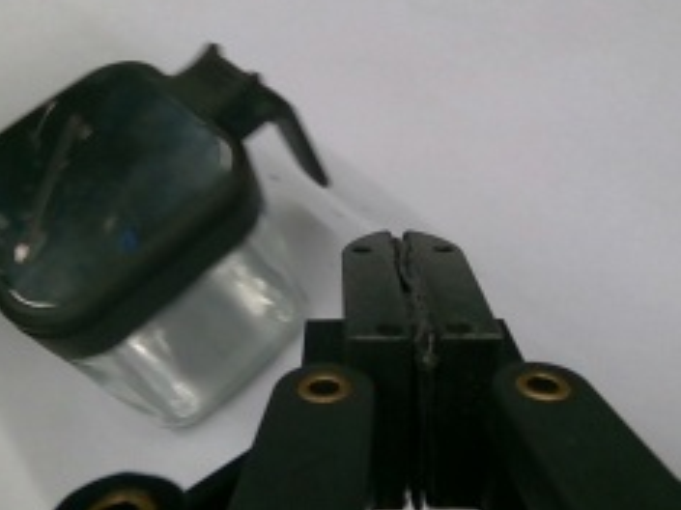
(1) Which is nearer to us in this shot, pixel (569, 111) or the lid at (259, 111)?
Solution: the lid at (259, 111)
(2) Could you estimate how far pixel (644, 337) is from the camera? Report lengths in inches. No need to be exact.
Solution: 8 in
(3) What's the camera depth reading for the container at (123, 233)? Report lengths in inches. No need to be exact.
Solution: 6 in
